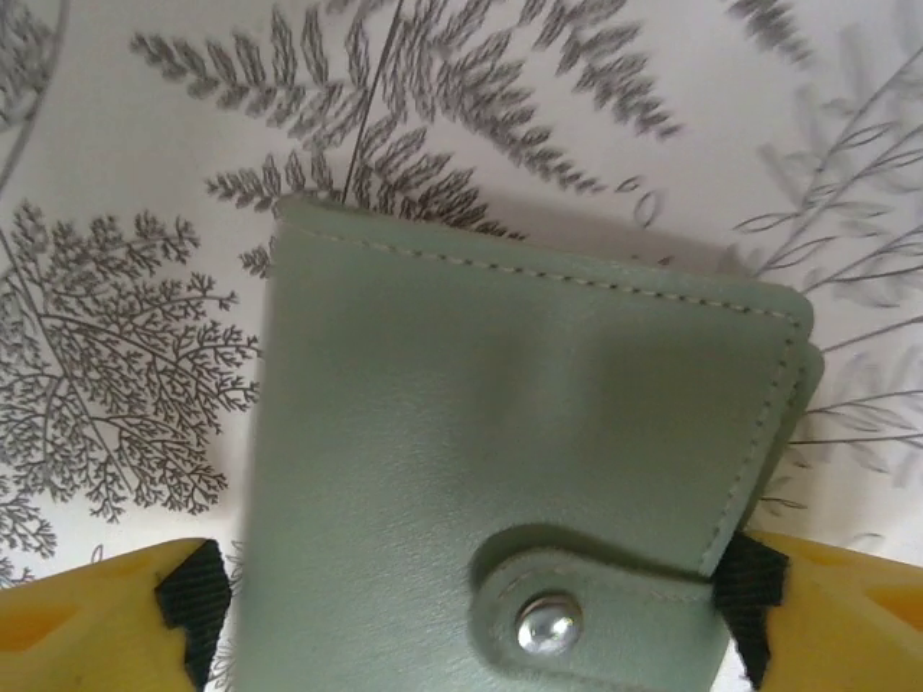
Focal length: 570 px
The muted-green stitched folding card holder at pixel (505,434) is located 3 centimeters from the end effector's fingertips.
